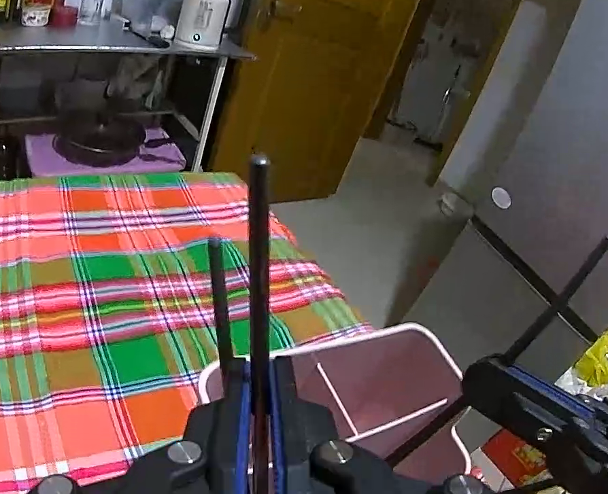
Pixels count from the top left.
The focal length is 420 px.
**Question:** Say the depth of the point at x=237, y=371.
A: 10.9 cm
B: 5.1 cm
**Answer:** A: 10.9 cm

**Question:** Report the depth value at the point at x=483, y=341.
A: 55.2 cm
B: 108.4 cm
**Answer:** B: 108.4 cm

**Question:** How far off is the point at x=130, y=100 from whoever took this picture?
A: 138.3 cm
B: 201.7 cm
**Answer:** A: 138.3 cm

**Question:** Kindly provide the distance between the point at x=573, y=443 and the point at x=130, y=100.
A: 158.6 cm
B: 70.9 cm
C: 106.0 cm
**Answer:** A: 158.6 cm

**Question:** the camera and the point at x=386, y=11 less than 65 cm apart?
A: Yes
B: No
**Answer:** B: No

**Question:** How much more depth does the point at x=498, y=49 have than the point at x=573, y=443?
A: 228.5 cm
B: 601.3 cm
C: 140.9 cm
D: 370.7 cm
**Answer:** A: 228.5 cm

